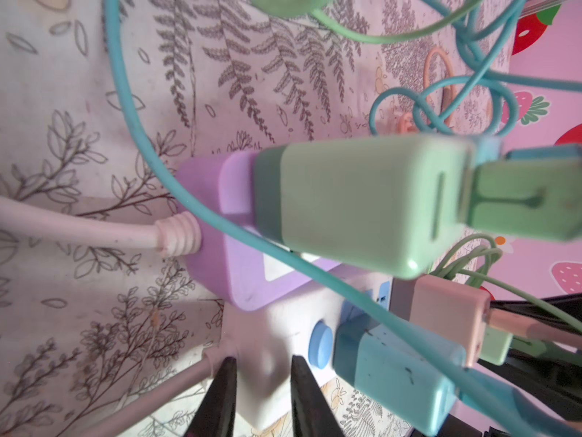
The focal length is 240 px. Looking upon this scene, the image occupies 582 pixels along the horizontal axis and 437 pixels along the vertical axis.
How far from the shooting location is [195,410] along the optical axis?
0.333 feet

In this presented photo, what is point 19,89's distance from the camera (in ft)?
0.18

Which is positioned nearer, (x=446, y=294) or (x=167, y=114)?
(x=167, y=114)

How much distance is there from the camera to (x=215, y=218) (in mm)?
63

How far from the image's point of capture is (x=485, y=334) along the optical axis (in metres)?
0.16

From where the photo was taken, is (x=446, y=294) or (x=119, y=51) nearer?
(x=119, y=51)

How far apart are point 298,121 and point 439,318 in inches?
5.46

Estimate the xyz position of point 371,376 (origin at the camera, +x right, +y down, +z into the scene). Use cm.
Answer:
(3.6, 6.8, 11.3)

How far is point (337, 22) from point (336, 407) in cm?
24.9

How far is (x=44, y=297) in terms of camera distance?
6.2 cm

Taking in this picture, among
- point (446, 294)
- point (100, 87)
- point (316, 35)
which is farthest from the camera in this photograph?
point (446, 294)

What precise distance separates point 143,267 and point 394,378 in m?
0.11

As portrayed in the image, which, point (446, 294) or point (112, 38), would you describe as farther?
point (446, 294)

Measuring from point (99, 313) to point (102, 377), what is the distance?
0.071 ft

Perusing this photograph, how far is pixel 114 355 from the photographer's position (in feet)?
0.25

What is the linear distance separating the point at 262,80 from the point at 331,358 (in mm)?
128

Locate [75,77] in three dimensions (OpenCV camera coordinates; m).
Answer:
(-0.060, -0.037, 0.063)

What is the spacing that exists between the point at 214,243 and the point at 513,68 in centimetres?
83.7

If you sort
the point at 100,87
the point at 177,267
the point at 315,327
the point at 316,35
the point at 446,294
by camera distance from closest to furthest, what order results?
the point at 100,87
the point at 177,267
the point at 315,327
the point at 316,35
the point at 446,294

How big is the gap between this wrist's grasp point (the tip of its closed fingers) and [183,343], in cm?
3.4

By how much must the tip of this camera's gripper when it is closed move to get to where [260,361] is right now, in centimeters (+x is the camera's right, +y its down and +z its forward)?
(-0.1, -0.3, 0.0)

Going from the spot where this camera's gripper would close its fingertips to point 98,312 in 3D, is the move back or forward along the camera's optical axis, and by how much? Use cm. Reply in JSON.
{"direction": "back", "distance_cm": 1.9}

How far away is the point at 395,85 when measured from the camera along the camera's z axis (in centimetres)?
20.7

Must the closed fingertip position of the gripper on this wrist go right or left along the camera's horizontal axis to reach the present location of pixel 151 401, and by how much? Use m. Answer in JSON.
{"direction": "left", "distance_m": 0.038}

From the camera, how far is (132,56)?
7.3cm

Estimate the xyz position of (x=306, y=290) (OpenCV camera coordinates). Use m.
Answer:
(0.006, 0.029, 0.103)

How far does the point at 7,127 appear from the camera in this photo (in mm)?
54
